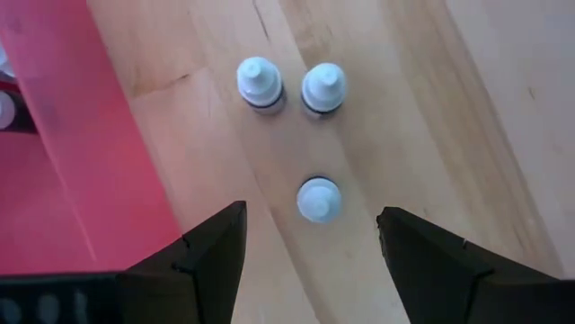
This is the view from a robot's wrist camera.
Is the width of the white cap at <318, 194> smaller than 3 centimetres? Yes
With respect to the picture, does the white cap at <318, 194> head down or up to reach the bottle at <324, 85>? Up
